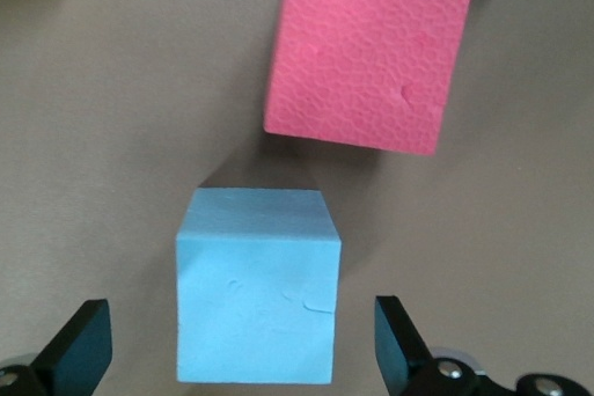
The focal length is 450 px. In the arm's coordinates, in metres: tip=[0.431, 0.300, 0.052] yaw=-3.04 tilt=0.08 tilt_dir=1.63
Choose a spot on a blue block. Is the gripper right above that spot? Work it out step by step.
Blue block: at (257, 285)
Where the gripper would land: (242, 304)
Error right in the picture ≈ 0.006 m
Error up in the picture ≈ 0.007 m
Picture right, in the arm's axes = (cos(yaw), sin(yaw)) = (cos(-3.04), sin(-3.04)) = (-0.995, -0.101)
Picture up, in the arm's axes = (-sin(yaw), cos(yaw)) = (0.101, -0.995)
Move = error right × picture right + error up × picture up = 0.006 × (-0.995, -0.101) + 0.007 × (0.101, -0.995) = (-0.005, -0.008) m
Goal = tip + move = (0.431, 0.300) + (-0.005, -0.008) = (0.426, 0.292) m
Length of the move = √((-0.005)² + (-0.008)²) = 0.009 m
Lined up (within 0.02 m)? 0.009 < 0.02, so yes
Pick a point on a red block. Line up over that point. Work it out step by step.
Red block: at (368, 51)
Where the gripper would land: (242, 304)
Error right in the picture ≈ 0.043 m
Error up in the picture ≈ 0.090 m
Picture right, in the arm's axes = (cos(yaw), sin(yaw)) = (cos(-3.04), sin(-3.04)) = (-0.995, -0.101)
Picture up, in the arm's axes = (-sin(yaw), cos(yaw)) = (0.101, -0.995)
Move = error right × picture right + error up × picture up = 0.043 × (-0.995, -0.101) + 0.090 × (0.101, -0.995) = (-0.034, -0.094) m
Goal = tip + move = (0.431, 0.300) + (-0.034, -0.094) = (0.397, 0.206) m
Length of the move = √((-0.034)² + (-0.094)²) = 0.100 m
Lined up before the move (within 0.02 m)? 0.100 ≥ 0.02, so no
